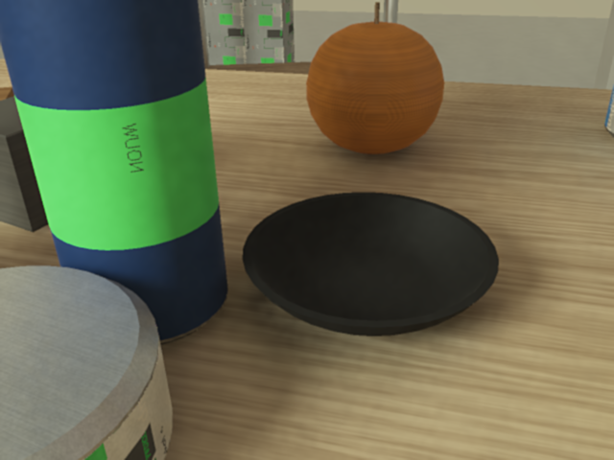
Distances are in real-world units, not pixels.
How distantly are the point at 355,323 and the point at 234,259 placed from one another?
0.265 feet

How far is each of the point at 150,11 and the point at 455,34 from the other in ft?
12.162

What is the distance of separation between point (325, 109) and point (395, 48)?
45 millimetres

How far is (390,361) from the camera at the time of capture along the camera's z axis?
0.607 ft

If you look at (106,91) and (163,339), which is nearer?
(106,91)

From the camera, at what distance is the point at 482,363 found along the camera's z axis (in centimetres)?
18.4

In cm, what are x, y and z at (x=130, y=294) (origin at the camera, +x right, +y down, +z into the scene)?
(-4.8, 1.8, 16.2)

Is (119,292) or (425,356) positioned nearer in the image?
(119,292)

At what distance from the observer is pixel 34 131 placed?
159mm

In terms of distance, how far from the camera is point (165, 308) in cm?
18.3

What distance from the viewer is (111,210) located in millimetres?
164

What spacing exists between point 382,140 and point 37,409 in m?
0.218

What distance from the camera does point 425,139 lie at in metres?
0.348

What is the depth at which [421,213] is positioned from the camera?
236 millimetres

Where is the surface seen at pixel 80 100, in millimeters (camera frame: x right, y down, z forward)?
(-56, -32, 148)

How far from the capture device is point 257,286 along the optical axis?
0.621 ft

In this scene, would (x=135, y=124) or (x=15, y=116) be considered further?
(x=15, y=116)
